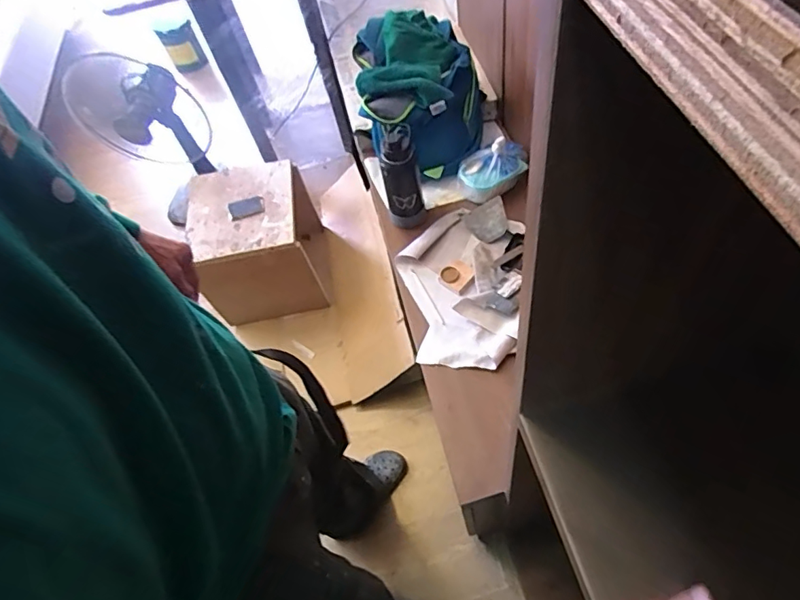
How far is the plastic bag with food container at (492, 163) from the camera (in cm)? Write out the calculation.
Endpoints: (463, 186), (522, 148)
Real span ≈ 17.9 cm
Span in pixels = √((522 - 463)² + (186 - 148)²) = 70 px
Focal length ≈ 510 px
Distance from the camera = focal length · real span / span in pixels = 510 · 17.9 / 70 = 130.4 cm
